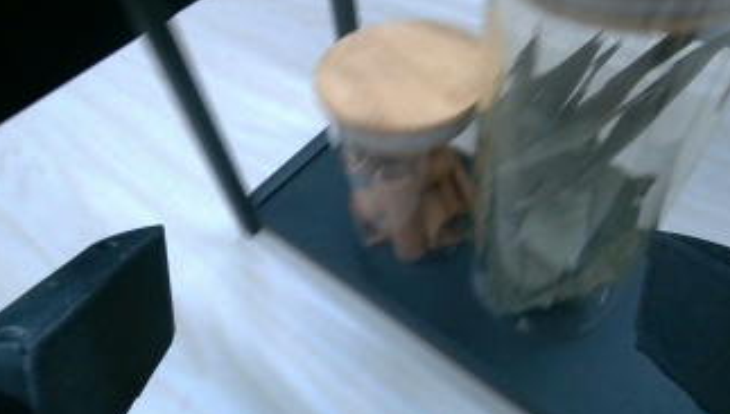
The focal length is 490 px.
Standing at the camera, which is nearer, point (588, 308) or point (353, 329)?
point (588, 308)

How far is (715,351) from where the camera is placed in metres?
0.074

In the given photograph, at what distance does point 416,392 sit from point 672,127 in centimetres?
14.5

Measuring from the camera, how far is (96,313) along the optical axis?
0.215 ft

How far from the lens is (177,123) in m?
0.353

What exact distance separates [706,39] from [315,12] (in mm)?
369

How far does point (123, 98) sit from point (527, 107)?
0.348 meters

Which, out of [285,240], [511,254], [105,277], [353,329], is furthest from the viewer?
[285,240]

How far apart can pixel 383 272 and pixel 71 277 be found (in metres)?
0.174

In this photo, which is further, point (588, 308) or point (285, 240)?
point (285, 240)

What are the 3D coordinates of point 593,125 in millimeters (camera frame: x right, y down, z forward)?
(56, -20, 122)

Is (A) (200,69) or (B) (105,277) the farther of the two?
(A) (200,69)

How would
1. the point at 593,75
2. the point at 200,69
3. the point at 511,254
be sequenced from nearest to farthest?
the point at 593,75, the point at 511,254, the point at 200,69

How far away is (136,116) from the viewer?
365mm

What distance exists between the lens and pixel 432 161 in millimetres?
197

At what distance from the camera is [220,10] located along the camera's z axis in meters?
0.450

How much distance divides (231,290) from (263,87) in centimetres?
17.3

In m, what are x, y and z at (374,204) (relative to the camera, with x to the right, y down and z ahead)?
(0.004, -0.001, 0.216)

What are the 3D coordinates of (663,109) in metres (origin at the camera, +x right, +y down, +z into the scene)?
(0.069, -0.023, 0.115)

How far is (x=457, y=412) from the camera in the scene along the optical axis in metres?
0.205

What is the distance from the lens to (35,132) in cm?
37.0

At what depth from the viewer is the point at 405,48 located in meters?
0.192
